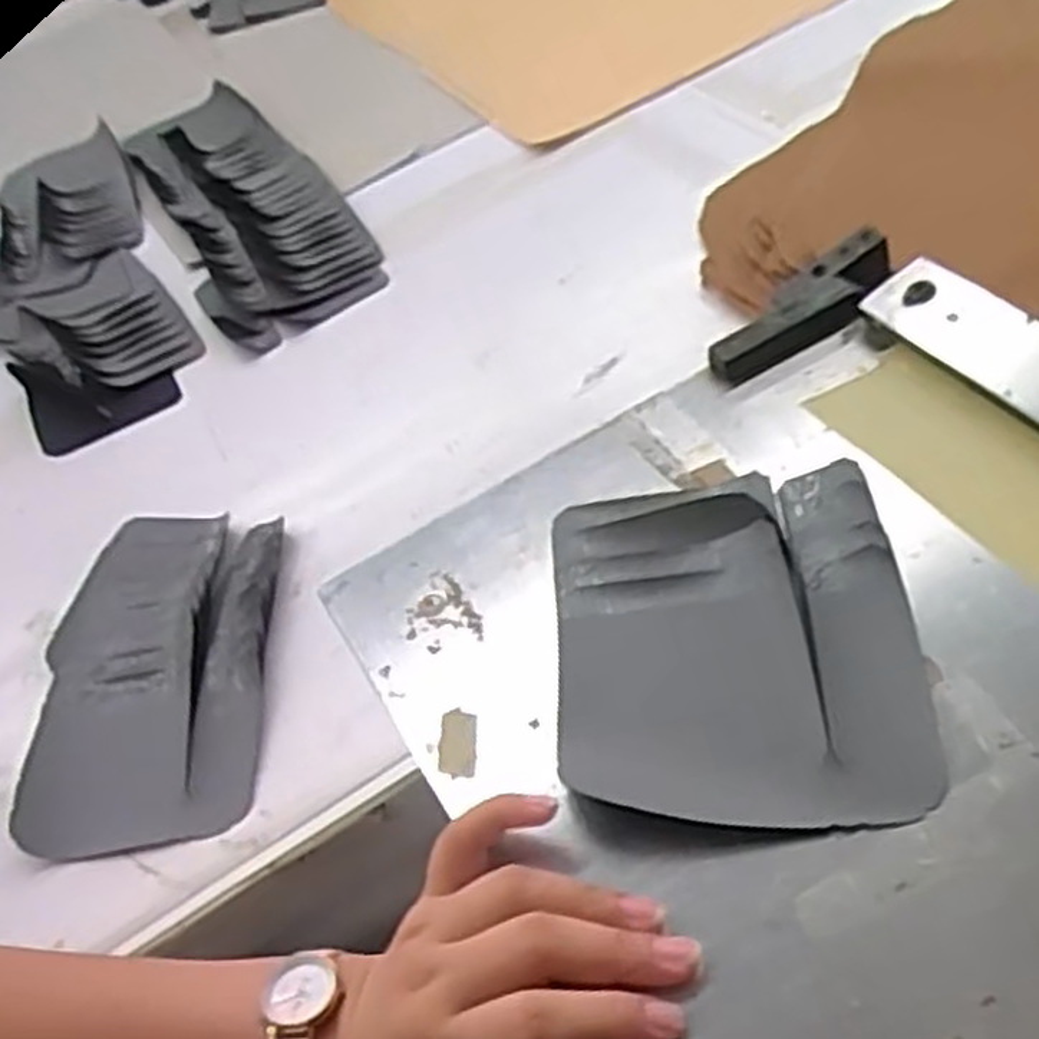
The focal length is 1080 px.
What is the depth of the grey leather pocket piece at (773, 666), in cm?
40.4
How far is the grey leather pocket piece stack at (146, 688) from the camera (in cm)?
62.5
